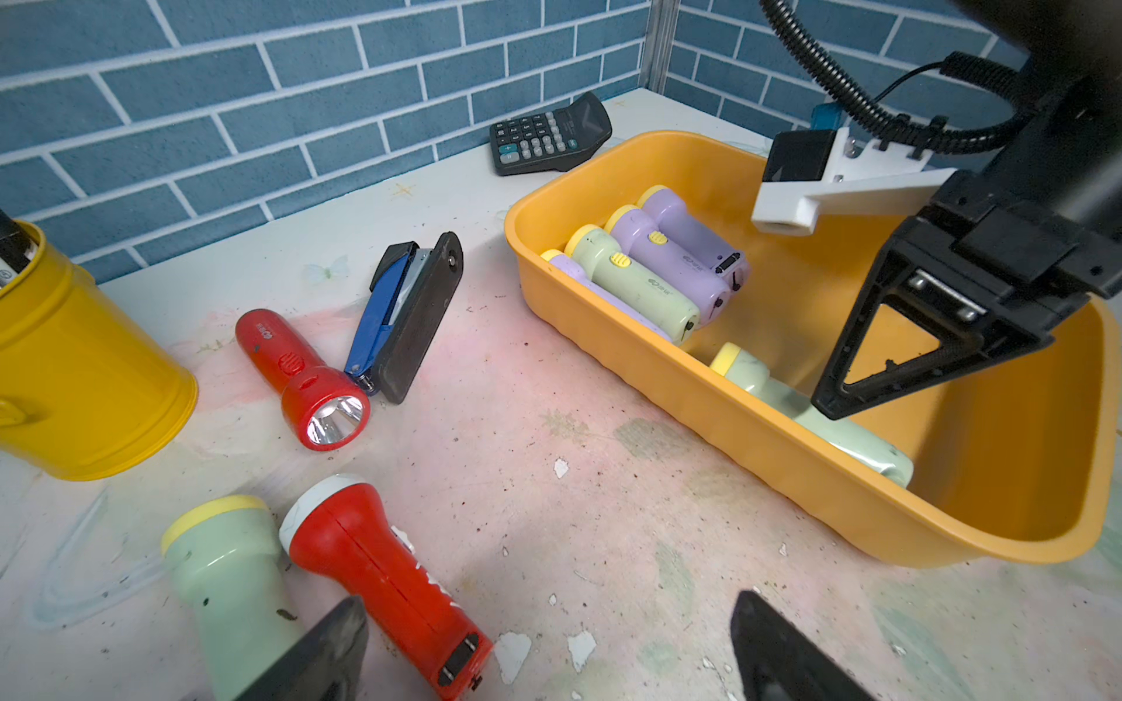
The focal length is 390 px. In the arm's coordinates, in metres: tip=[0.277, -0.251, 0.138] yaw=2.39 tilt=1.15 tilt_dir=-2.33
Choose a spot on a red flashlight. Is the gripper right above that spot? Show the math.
Red flashlight: at (383, 577)
Where the gripper would land: (541, 660)
Gap right in the image ≈ -0.076 m
Gap up in the image ≈ 0.027 m
Image right, in the arm's axes = (cos(yaw), sin(yaw)) = (cos(2.39), sin(2.39)) = (-0.731, 0.683)
Image up, in the arm's axes = (-sin(yaw), cos(yaw)) = (-0.683, -0.731)
Move = gap right × image right + gap up × image up = -0.076 × (-0.731, 0.683) + 0.027 × (-0.683, -0.731) = (0.037, -0.072) m
Target = tip + move = (0.277, -0.251) + (0.037, -0.072) = (0.314, -0.323) m
Length of the move = √(0.037² + (-0.072)²) = 0.081 m
Lined up (within 0.02 m)? 0.081 ≥ 0.02, so no
